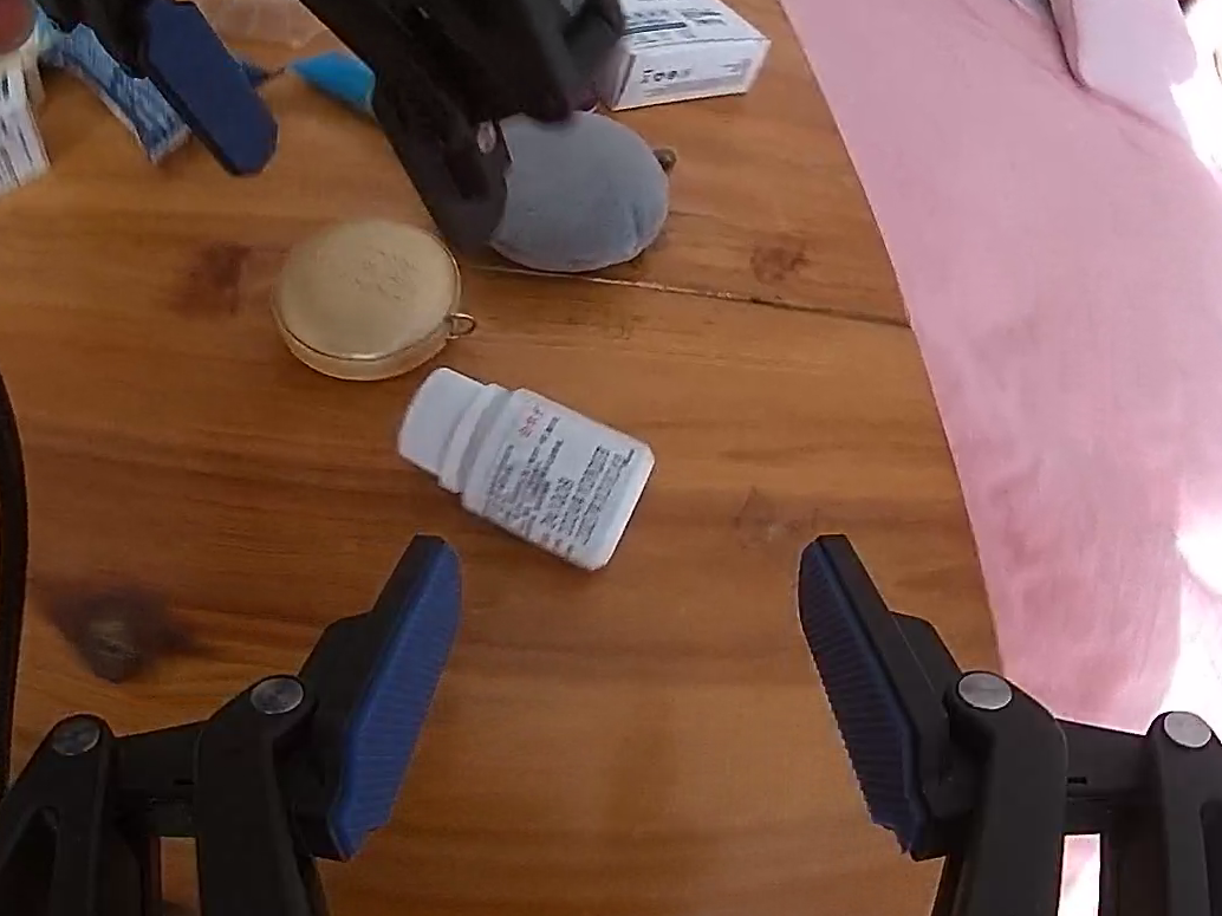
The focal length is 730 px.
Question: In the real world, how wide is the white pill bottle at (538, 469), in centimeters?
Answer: ~3.0 cm

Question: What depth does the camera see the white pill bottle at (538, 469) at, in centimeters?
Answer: ~15.5 cm

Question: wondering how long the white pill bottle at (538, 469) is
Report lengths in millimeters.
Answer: ~56 mm

